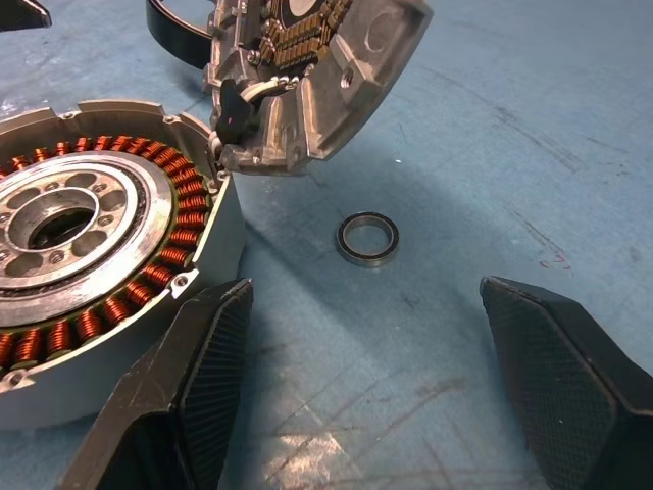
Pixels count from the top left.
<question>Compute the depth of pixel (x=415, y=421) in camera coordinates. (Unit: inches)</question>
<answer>~3.9 inches</answer>
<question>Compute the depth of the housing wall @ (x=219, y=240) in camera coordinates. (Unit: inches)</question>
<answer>~4.2 inches</answer>
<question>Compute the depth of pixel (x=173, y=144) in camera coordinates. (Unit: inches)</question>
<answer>~5.3 inches</answer>
